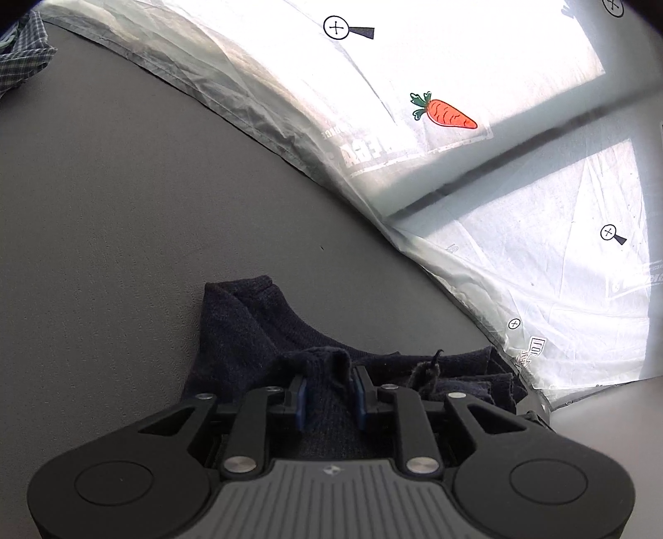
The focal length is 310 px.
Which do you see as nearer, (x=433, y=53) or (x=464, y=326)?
(x=433, y=53)

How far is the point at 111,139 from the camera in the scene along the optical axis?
0.195 m

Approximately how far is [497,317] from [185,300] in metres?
0.524

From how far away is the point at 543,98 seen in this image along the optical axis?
0.640 feet

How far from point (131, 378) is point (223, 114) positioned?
0.926 ft

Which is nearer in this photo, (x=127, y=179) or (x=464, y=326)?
(x=127, y=179)

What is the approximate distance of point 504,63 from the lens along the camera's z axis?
0.610 ft

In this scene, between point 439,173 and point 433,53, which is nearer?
point 433,53

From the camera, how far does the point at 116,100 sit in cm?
20.2

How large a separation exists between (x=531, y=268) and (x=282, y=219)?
35.9cm

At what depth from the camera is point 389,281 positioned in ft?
1.252

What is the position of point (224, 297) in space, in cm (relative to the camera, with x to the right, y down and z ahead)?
(-7.6, -0.4, 21.3)

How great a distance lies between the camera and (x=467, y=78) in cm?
21.5

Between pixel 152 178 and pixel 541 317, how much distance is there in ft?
2.066

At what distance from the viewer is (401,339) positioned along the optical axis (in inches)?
14.32

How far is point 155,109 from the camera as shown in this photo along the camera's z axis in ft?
0.755

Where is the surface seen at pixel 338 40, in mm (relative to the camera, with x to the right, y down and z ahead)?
(8, -256, 221)

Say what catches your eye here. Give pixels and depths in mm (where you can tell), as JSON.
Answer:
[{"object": "grey table", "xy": [124, 207], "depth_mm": 196}, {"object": "carrot sticker", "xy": [446, 111], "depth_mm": 256}, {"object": "checked blue shirt", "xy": [21, 62]}, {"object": "dark navy knit garment", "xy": [257, 332], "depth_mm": 212}]
